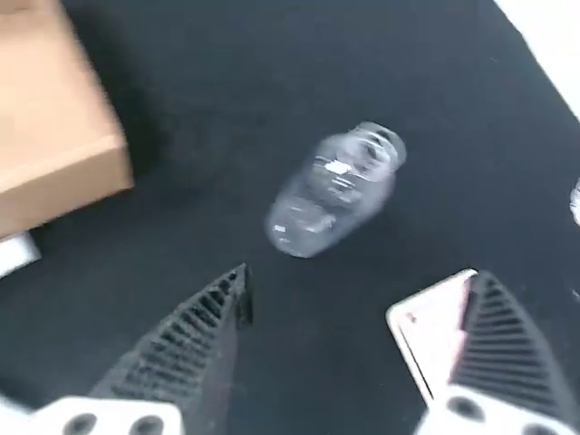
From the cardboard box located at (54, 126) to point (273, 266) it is 6 inches.
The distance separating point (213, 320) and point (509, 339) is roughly 3 inches.
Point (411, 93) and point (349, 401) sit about 9 inches from each other.
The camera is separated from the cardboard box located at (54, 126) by 9 inches.
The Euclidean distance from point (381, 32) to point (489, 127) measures 4 inches.
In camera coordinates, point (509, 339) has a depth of 4 inches.
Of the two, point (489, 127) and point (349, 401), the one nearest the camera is point (349, 401).
